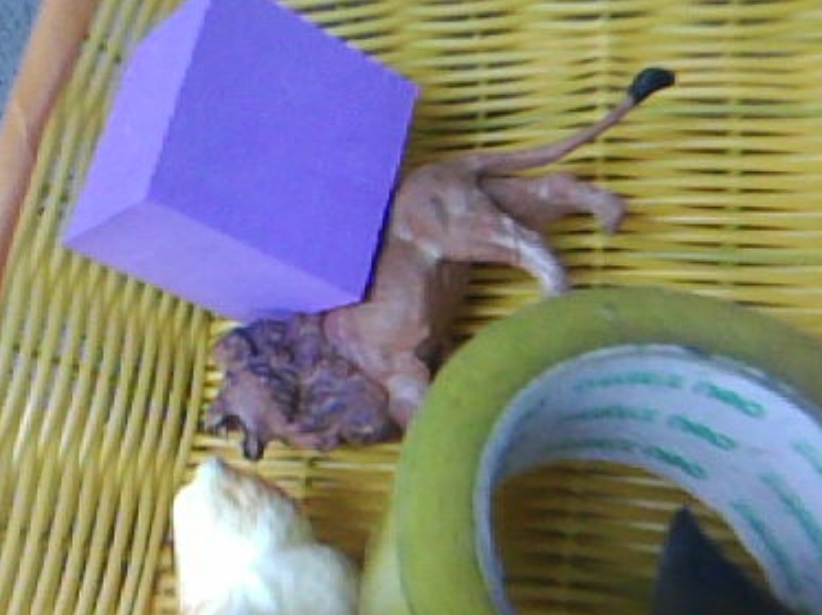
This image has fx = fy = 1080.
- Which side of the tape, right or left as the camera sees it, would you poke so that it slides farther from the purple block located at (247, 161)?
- left
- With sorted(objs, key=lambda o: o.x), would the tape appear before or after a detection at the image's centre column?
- after
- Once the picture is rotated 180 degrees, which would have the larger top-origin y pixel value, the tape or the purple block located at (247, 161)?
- the purple block
